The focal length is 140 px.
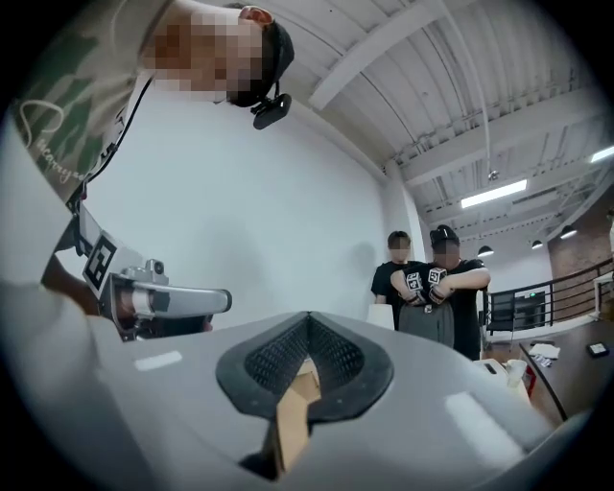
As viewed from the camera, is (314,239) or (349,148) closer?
(314,239)

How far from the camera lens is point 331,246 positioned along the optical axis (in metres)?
0.964

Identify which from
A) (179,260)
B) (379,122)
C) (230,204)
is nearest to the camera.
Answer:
(179,260)

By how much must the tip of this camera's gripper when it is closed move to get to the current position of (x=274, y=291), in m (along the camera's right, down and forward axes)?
(-0.157, 0.174, 0.561)

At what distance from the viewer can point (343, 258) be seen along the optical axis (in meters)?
1.018

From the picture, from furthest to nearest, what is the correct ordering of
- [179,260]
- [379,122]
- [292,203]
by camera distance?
[379,122] > [292,203] > [179,260]

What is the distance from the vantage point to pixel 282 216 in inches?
30.81

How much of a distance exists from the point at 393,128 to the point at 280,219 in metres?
1.871

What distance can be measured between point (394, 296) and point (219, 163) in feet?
4.872

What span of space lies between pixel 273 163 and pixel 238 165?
228 millimetres

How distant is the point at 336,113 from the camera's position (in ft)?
4.293

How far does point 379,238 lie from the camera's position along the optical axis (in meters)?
1.425

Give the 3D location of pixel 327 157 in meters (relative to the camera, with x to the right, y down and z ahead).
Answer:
(0.165, -0.769, 1.180)

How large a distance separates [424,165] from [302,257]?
214.9cm

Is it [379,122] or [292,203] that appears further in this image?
[379,122]

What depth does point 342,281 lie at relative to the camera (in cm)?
95.8

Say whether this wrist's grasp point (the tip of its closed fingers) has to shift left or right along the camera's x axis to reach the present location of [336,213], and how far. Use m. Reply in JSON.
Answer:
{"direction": "right", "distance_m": 0.211}

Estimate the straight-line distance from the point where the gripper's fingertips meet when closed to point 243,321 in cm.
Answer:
59.0

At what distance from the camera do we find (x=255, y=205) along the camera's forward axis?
697mm

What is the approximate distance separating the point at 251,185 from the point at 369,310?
891 mm

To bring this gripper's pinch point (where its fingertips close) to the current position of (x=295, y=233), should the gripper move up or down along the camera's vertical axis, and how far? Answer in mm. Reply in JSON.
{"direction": "up", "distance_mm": 111}

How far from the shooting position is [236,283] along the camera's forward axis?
570mm

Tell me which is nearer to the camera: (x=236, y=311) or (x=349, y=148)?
(x=236, y=311)

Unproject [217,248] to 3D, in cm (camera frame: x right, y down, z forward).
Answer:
(-38.5, 2.1, 55.0)

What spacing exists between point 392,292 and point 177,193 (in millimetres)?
1521

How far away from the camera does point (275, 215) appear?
29.79 inches

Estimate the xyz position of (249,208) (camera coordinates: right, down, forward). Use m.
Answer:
(-0.292, -0.174, 0.676)
